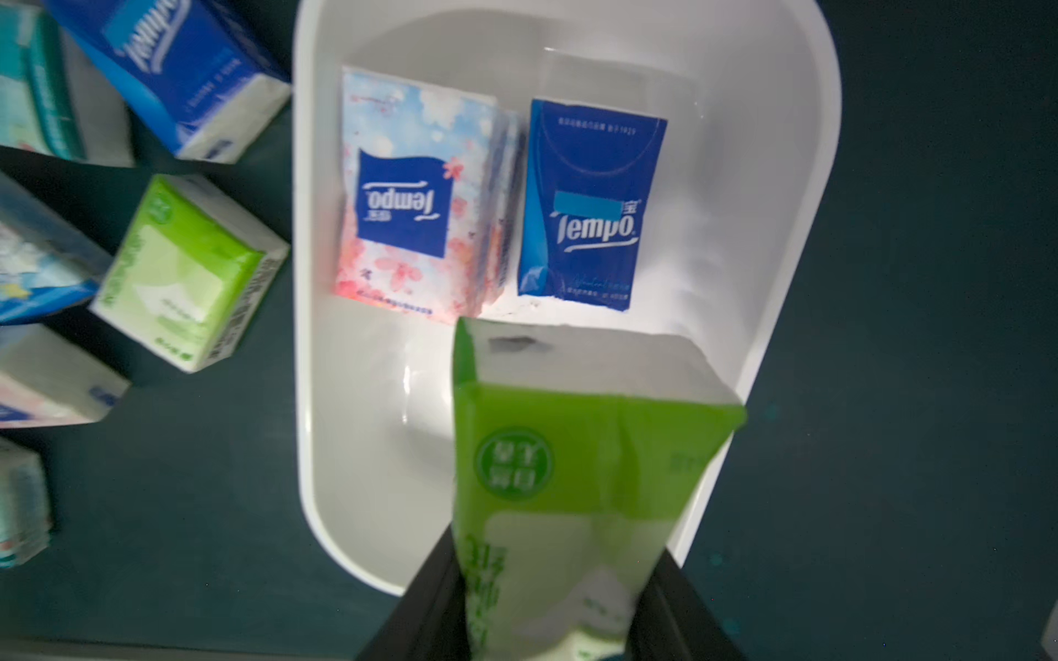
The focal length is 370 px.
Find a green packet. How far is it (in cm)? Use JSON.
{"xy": [573, 457], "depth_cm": 5.3}
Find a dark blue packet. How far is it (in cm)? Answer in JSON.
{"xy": [589, 206], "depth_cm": 14.0}
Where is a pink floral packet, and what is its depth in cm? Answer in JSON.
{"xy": [418, 194], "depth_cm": 13.0}
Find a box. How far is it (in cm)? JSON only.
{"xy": [824, 172], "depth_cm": 11.5}
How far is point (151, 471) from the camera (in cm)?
24.3
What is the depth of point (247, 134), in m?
0.17
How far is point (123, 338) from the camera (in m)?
0.22
